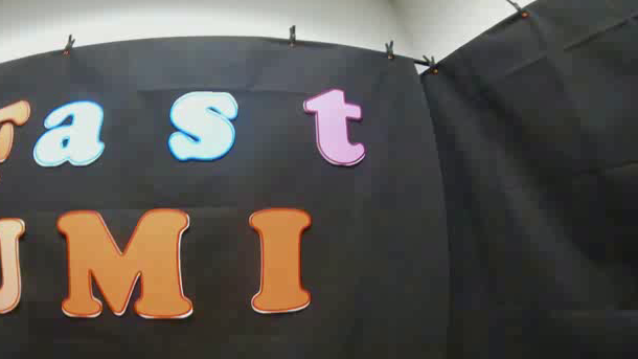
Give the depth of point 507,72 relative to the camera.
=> 89.6 centimeters
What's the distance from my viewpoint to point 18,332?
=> 53.9 centimeters
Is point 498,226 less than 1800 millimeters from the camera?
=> Yes
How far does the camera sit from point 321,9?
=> 139.4 centimeters
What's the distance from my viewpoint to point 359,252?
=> 88.6 centimeters
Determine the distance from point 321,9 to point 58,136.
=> 121.7 centimeters
